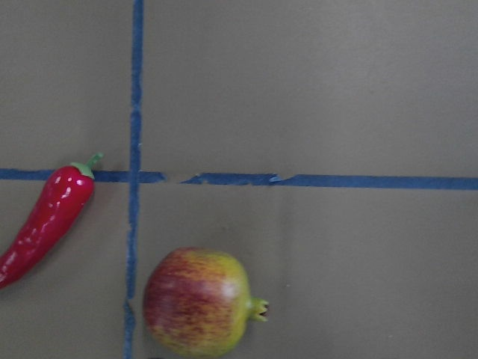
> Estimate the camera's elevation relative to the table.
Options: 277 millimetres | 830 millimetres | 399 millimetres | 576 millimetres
277 millimetres
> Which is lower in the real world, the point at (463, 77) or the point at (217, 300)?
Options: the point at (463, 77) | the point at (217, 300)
the point at (463, 77)
